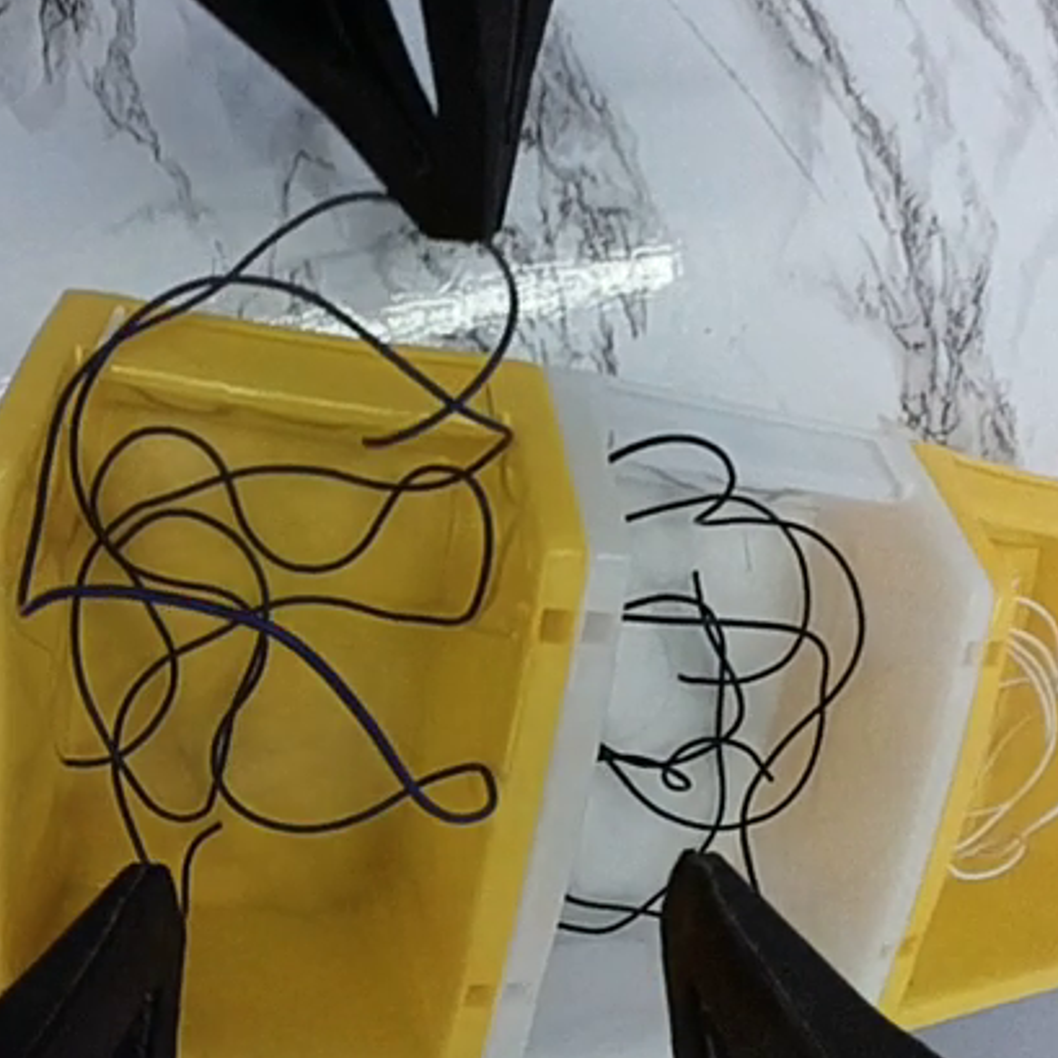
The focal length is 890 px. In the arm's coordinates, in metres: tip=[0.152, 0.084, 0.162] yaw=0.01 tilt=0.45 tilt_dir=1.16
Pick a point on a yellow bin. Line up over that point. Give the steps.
Yellow bin: pixel (1023, 932)
Spot straight below the gripper: (317, 626)
Error right in the picture ≈ 0.234 m
Error up in the picture ≈ -0.124 m
Picture right, in the arm's axes = (cos(yaw), sin(yaw)) = (cos(0.01), sin(0.01)) = (1.000, 0.010)
Picture up, in the arm's axes = (-sin(yaw), cos(yaw)) = (-0.010, 1.000)
Move = error right · picture right + error up · picture up = 0.234 · (1.000, 0.010) + (-0.124) · (-0.010, 1.000) = (0.235, -0.122) m
Goal = tip + move = (0.152, 0.084) + (0.235, -0.122) = (0.387, -0.038) m
Distance to move = √(0.235² + (-0.122)²) = 0.265 m
Lined up to begin with (within 0.02 m)? 0.265 ≥ 0.02, so no
